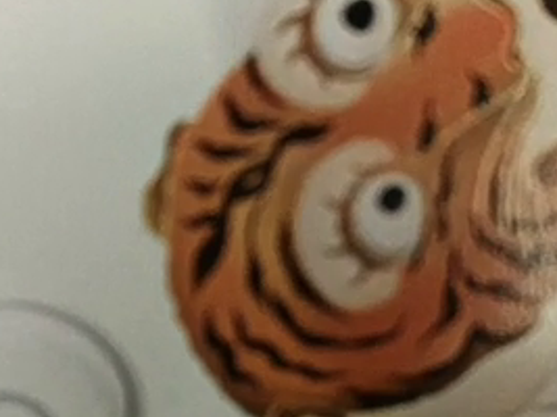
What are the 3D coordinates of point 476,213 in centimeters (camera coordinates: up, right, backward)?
(0.0, 1.0, -3.5)

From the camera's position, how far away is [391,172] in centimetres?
3.4

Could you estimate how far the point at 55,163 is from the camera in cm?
3.4

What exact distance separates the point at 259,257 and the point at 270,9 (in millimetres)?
12

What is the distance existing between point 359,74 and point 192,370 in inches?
0.71

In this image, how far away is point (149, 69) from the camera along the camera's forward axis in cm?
3.2

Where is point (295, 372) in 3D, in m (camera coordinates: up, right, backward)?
(-0.009, 0.001, -0.038)

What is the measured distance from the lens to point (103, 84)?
1.27 inches

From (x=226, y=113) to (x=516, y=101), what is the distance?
14 mm

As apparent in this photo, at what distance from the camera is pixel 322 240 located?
36 mm

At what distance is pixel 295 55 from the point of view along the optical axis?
3.2 centimetres

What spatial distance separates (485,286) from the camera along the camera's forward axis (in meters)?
0.037

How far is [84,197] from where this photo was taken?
0.034 metres

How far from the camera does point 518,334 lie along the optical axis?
3.8cm

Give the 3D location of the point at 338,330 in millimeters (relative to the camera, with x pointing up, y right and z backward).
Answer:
(-6, 3, -37)
